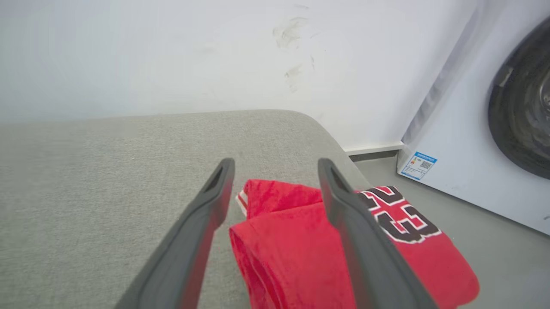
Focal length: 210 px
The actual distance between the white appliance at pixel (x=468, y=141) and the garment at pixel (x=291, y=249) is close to 781mm.
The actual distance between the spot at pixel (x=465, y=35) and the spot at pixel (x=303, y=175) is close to 730mm.
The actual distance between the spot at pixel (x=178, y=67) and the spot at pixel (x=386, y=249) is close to 531mm.
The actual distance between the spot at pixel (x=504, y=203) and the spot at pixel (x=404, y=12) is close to 739mm.
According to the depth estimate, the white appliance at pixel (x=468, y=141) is 643mm from the camera.
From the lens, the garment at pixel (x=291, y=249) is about 156mm away.
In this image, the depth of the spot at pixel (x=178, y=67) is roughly 475mm.
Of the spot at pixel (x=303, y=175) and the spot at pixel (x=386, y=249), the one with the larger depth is the spot at pixel (x=303, y=175).
